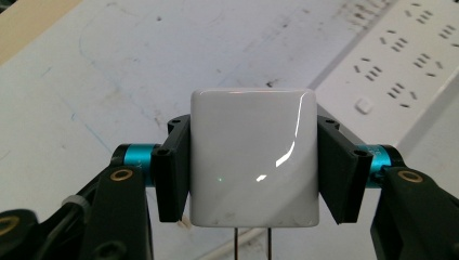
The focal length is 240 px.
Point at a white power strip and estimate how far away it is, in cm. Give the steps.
Location: (403, 69)
Endpoints: (365, 38), (440, 94)
Size in the image = sqrt((440 - 365)**2 + (94 - 38)**2) = 94 px
True size ~ 8.6 cm
Depth = focal length * true size / size in the image = 240 * 8.6 / 94 = 22.0 cm
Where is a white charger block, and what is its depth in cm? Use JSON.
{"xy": [252, 157], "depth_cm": 8.9}
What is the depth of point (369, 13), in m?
0.270
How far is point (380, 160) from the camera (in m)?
0.079
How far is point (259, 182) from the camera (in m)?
0.089
